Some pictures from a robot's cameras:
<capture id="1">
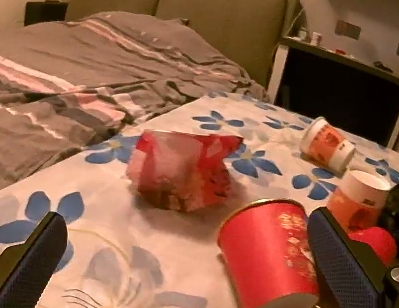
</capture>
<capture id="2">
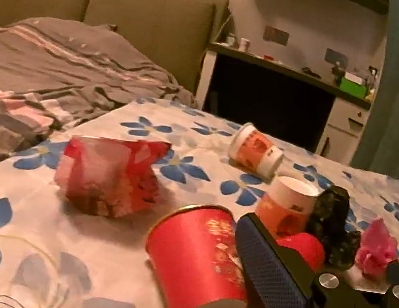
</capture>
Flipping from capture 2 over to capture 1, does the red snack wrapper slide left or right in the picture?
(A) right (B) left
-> A
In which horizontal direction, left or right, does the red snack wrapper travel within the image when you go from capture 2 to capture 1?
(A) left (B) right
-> B
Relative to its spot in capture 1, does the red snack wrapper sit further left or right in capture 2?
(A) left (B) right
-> A
